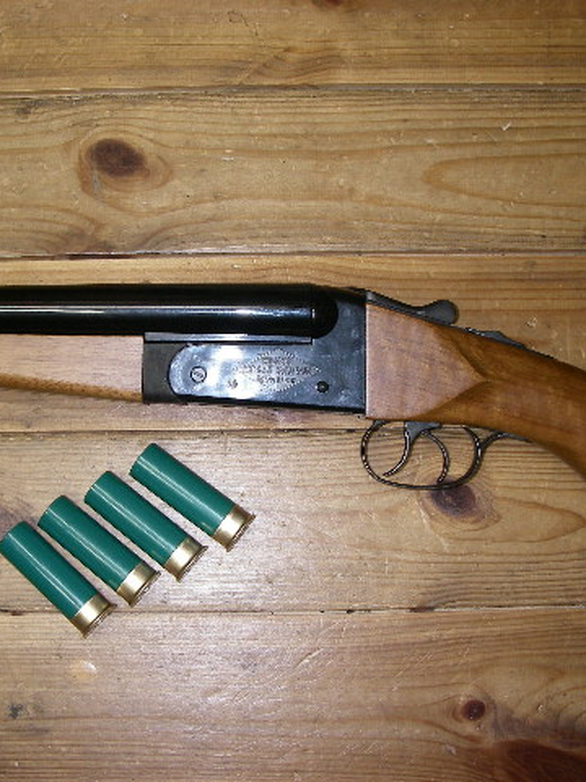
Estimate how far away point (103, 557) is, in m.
0.57
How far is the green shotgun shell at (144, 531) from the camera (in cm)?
58.7
